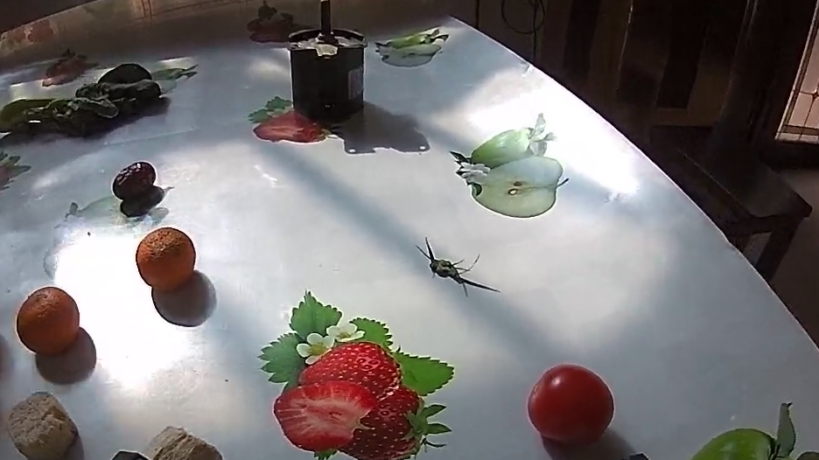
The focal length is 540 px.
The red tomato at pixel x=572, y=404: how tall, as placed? 2.6 centimeters.
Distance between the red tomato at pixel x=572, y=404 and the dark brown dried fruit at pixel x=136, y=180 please 28.4 centimeters.
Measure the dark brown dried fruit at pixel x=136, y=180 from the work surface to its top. 1.6 centimeters.
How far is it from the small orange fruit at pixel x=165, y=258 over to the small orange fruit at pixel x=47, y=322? 6.6 centimeters.
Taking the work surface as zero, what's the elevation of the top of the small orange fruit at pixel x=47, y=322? 2.4 centimeters.
